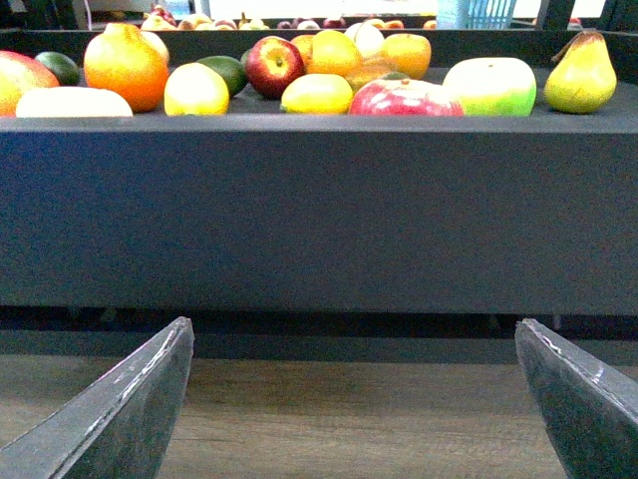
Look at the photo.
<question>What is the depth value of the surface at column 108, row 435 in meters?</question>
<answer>0.066 m</answer>
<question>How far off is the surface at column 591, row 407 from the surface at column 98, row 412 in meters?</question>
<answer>0.090 m</answer>
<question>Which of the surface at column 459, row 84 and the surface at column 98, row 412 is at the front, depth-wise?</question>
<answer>the surface at column 98, row 412</answer>
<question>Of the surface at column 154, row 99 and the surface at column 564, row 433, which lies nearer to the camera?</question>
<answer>the surface at column 564, row 433</answer>
